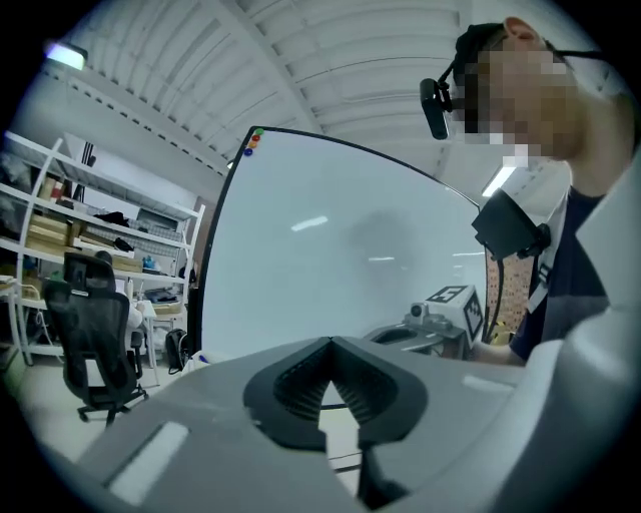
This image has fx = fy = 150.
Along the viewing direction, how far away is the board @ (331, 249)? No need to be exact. The camera is 41cm from the board @ (331, 249).
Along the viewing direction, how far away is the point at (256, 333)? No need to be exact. The camera is 35cm from the point at (256, 333).
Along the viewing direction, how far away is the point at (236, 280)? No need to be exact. The camera is 35cm from the point at (236, 280).
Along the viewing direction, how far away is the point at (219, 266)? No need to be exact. The camera is 35cm from the point at (219, 266).
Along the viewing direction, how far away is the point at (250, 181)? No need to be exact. The camera is 39cm from the point at (250, 181).
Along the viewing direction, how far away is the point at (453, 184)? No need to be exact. The camera is 181cm from the point at (453, 184).
